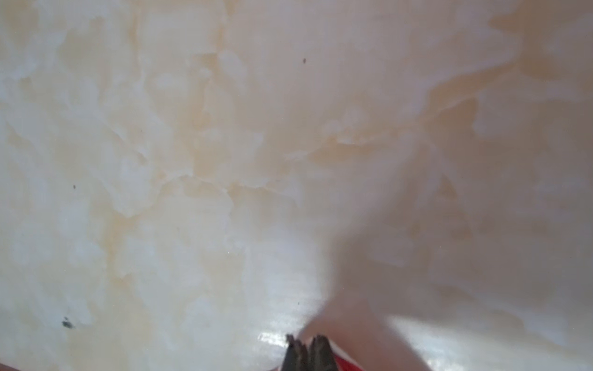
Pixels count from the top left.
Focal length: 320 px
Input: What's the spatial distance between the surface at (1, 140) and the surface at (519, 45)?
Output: ~232 mm.
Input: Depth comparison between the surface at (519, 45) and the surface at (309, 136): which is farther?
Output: The surface at (309, 136).
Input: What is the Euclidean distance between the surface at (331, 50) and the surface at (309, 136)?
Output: ~24 mm.
